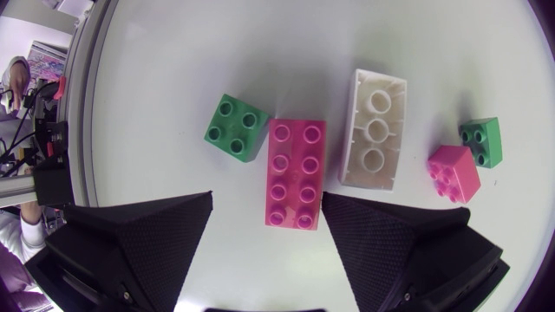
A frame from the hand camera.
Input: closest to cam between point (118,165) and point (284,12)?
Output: Point (284,12).
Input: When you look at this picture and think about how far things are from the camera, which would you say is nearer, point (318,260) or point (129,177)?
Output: Point (318,260).
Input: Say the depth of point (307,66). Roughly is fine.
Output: Roughly 0.12 m.
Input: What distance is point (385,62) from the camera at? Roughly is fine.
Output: Roughly 0.11 m.
